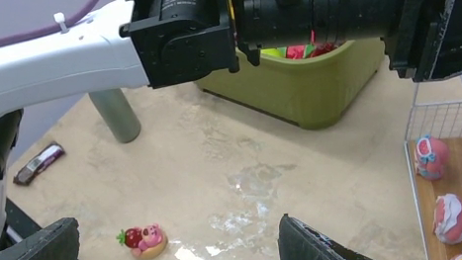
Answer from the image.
The TCP must translate sideways to align with the pink bear toy at pixel (452, 214), by 321 mm right.
Only counting the approach direction, the pink bear toy at pixel (452, 214) is forward of the fingertip plane by 175 mm.
